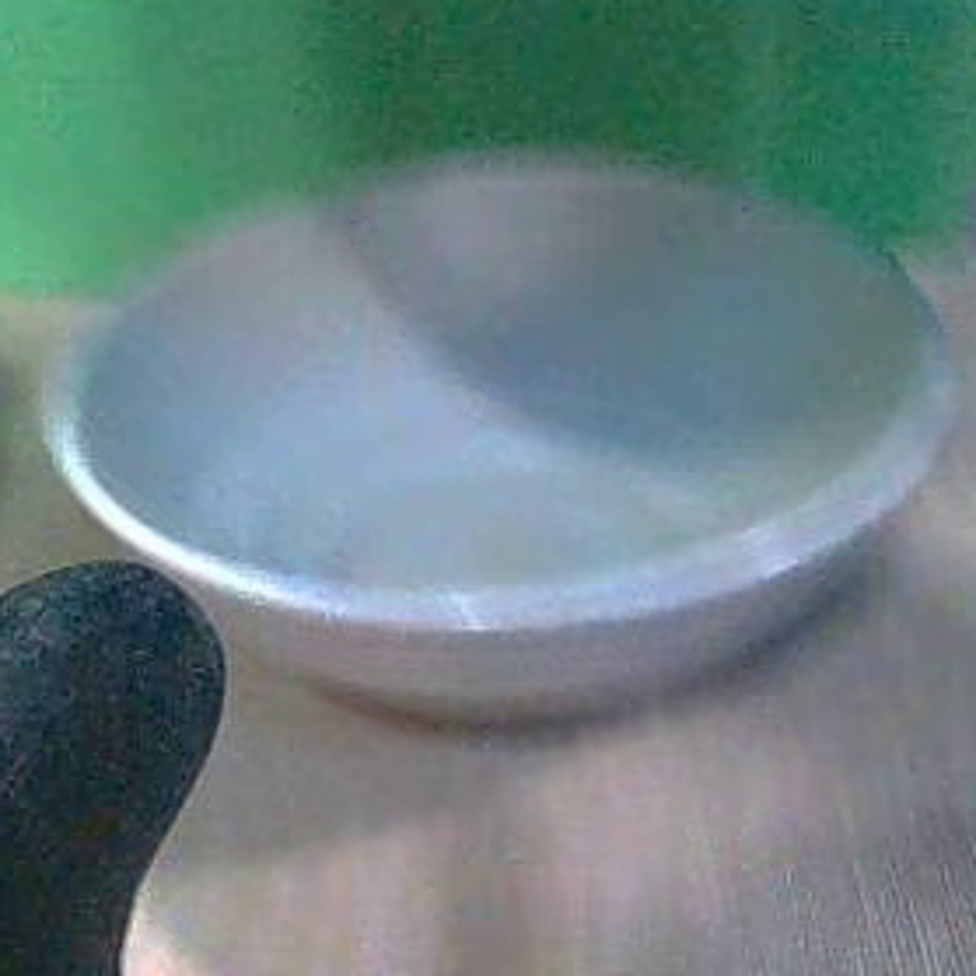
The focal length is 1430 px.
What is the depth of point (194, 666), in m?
0.099
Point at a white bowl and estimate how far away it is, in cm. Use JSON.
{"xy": [501, 446], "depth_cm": 31.6}
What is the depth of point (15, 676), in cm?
7.8
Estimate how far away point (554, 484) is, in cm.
30.7
